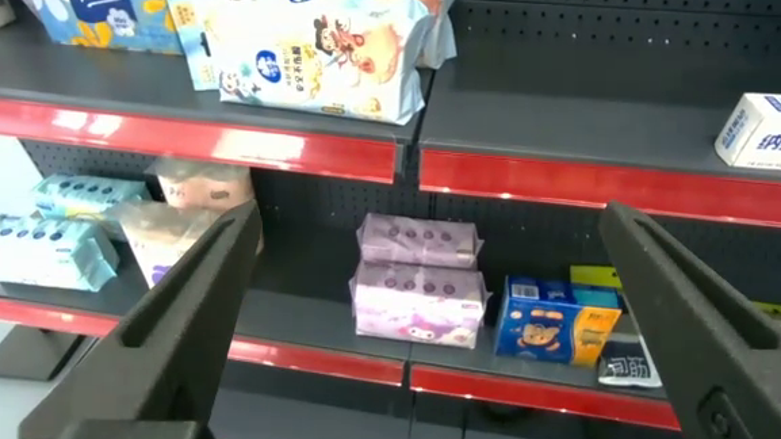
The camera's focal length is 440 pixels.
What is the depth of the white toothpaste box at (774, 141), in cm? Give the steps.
Actual size ≈ 6.5 cm
Edges: (773, 168), (776, 95)
Apparent size = √((776 - 773)² + (168 - 95)²) = 73 px
Depth = focal length × actual size / apparent size = 440 × 6.5 / 73 = 39.2 cm
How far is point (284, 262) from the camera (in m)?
0.848
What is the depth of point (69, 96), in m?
0.454
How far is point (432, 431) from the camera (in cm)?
96.7
